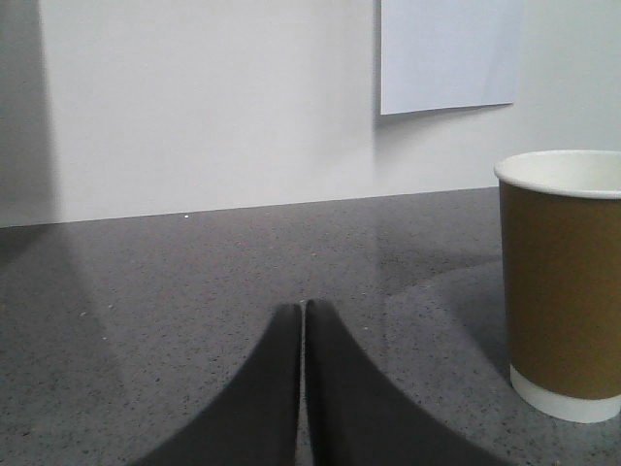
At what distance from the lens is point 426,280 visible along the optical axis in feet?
1.369

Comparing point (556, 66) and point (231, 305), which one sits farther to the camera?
point (556, 66)

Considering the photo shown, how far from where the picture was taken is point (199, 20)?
58.9 centimetres

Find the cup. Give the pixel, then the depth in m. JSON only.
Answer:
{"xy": [562, 282], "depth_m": 0.232}

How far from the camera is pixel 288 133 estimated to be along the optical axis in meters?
0.633

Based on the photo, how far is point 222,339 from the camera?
13.68 inches

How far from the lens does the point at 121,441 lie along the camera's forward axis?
10.16 inches

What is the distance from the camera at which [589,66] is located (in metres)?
0.621

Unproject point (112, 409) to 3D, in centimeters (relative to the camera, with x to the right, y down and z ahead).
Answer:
(-11.0, 11.6, 28.3)

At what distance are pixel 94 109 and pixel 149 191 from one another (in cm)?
12.4

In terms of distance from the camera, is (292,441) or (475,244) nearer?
(292,441)

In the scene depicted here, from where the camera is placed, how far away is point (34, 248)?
55.7cm

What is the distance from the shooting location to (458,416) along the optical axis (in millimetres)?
260

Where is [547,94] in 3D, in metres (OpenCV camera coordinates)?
(0.324, -0.154, 0.629)

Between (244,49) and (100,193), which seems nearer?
(244,49)

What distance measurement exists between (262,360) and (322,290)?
0.325 metres

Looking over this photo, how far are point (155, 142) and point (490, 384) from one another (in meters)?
0.498

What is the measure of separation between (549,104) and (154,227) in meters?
0.538
